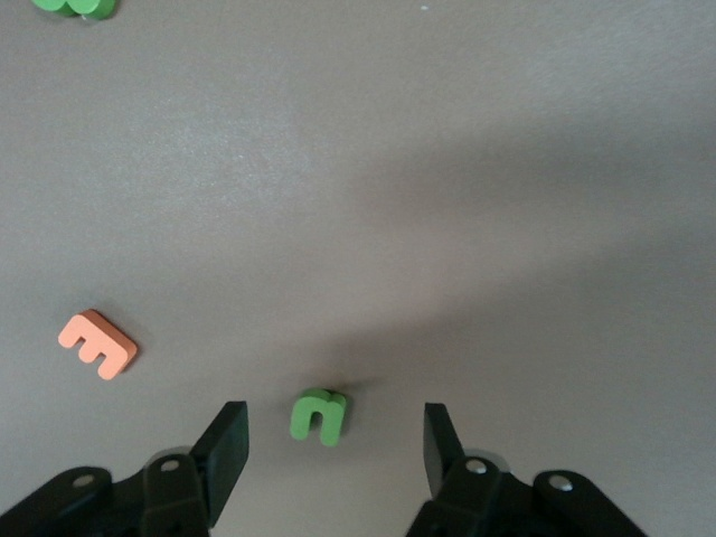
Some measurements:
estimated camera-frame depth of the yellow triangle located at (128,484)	no yellow triangle in this image
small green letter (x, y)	(335,421)
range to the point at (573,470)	8.1 in
